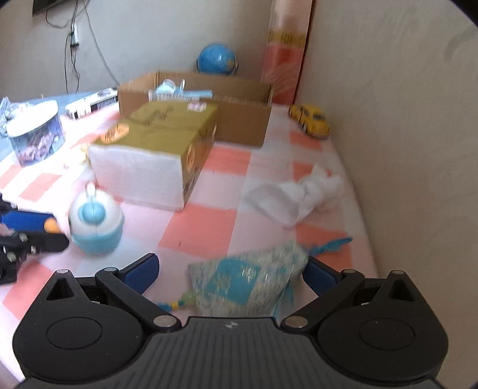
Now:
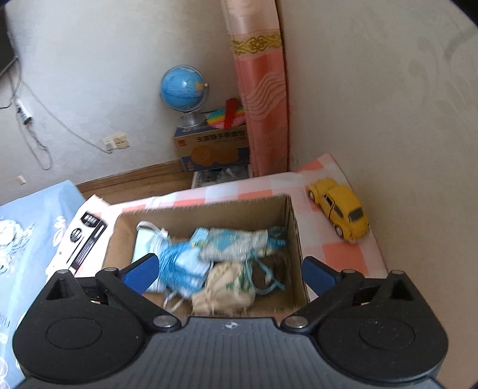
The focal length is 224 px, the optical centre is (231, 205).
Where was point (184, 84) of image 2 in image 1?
[219, 58]
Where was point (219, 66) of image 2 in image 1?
[252, 57]
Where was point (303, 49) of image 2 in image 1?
[316, 45]
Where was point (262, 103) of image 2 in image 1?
[275, 84]
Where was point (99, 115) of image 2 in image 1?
[137, 63]
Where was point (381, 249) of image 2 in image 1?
[337, 146]
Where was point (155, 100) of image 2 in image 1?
[189, 67]
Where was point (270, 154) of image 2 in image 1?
hidden
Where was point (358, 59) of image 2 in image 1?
[341, 36]
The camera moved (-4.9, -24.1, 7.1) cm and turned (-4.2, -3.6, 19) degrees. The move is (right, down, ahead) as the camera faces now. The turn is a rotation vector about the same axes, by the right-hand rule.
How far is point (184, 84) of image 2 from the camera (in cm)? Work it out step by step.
Match in image 1: (219, 58)
Lens distortion: too large to triangulate
Estimated depth ≈ 79.1 cm
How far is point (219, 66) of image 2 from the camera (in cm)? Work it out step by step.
Match in image 1: (252, 57)
Lens distortion: too large to triangulate
Estimated depth ≈ 90.2 cm
